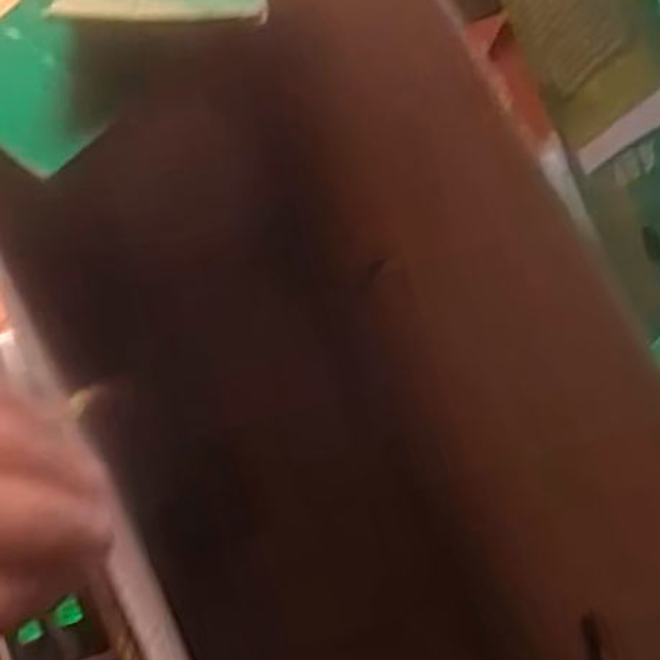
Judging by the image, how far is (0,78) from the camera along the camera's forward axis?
313 mm

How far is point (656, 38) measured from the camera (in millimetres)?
466

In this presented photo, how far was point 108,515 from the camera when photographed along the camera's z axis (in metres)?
0.30

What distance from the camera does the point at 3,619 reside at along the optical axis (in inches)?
9.48
